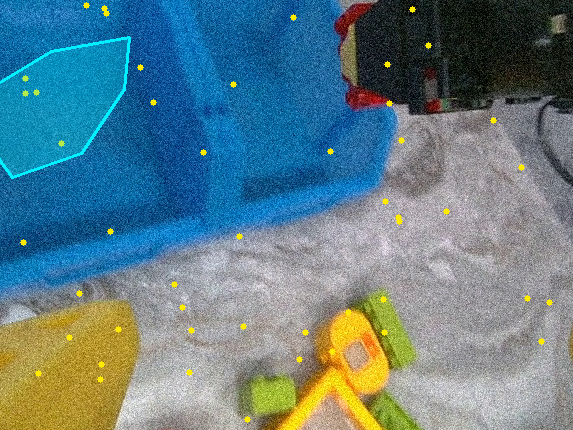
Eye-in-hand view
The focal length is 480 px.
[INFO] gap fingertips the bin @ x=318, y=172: 37.7 centimeters
